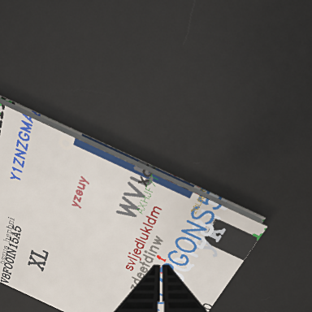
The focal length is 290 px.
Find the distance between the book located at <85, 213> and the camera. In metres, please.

0.200 m.

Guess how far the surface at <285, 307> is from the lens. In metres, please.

Maybe 0.205 m.

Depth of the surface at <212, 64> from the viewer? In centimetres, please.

About 15.7 cm from the camera.

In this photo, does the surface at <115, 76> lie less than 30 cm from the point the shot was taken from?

Yep

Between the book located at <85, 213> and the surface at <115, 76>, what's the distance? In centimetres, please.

They're about 9.4 cm apart.

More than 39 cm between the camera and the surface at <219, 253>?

Nope

